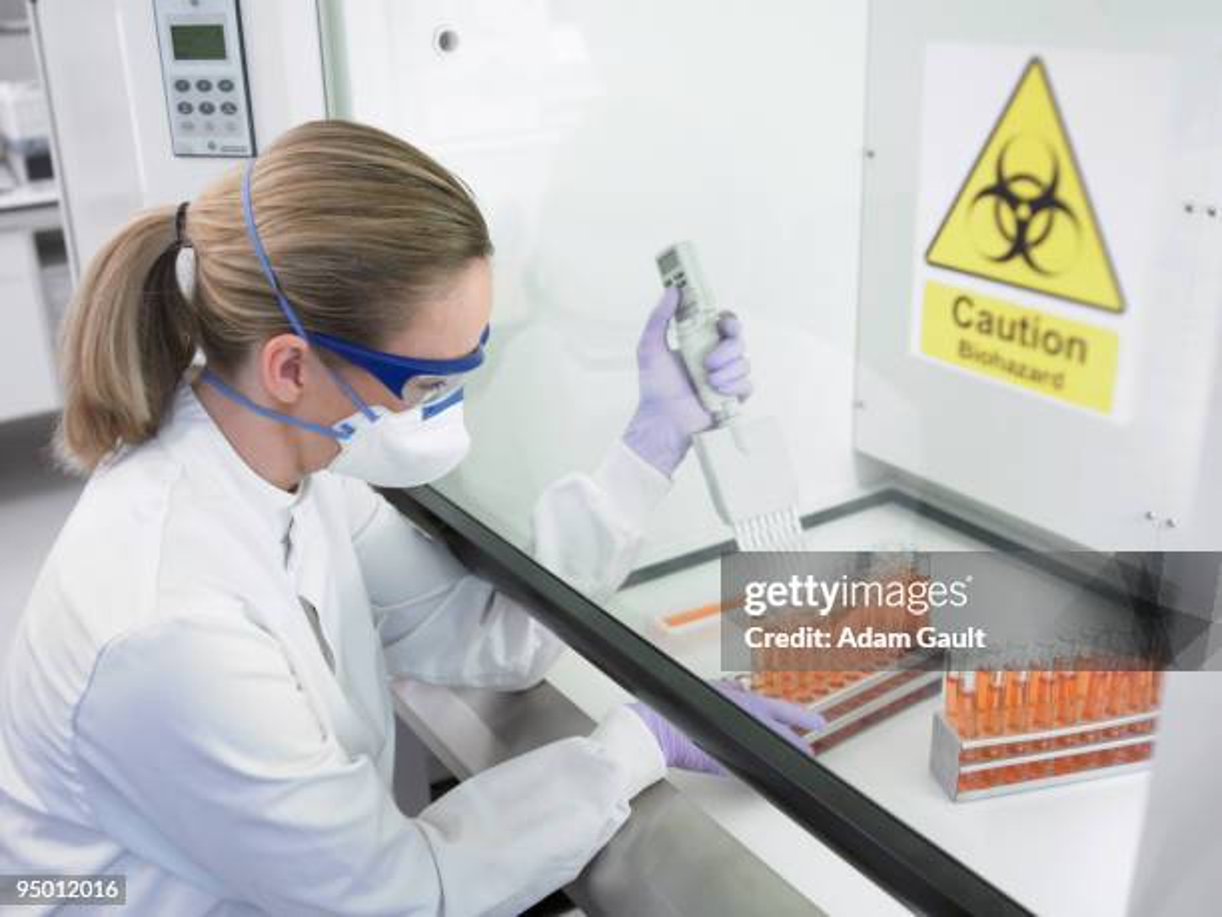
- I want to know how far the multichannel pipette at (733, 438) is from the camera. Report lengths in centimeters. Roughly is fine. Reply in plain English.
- Maybe 145 cm.
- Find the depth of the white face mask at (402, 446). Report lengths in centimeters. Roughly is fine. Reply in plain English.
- The depth is 136 cm.
